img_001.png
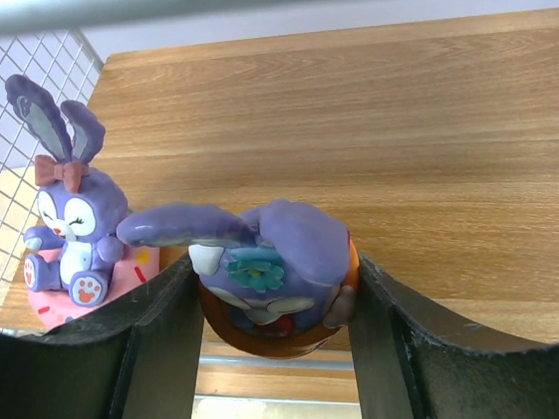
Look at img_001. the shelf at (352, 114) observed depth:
20.8 centimetres
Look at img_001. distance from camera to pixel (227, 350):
16.0 centimetres
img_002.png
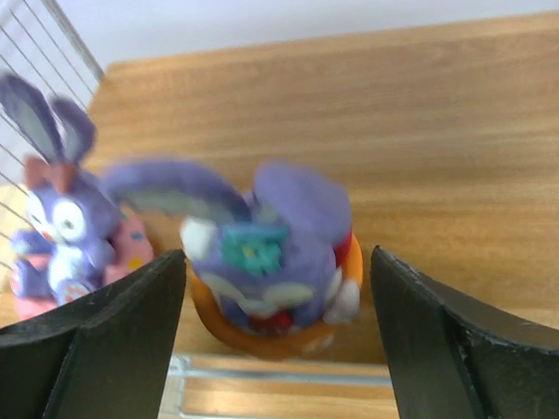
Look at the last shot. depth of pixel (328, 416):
34.4 centimetres
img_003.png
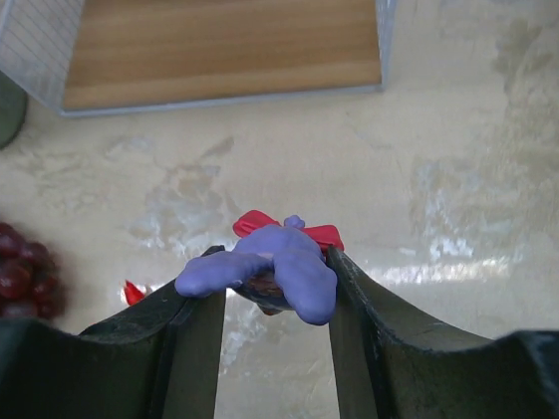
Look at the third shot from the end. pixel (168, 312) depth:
9.3 centimetres
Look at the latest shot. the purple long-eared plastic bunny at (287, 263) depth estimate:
11.0 centimetres
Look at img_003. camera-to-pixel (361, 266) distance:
28.4 centimetres
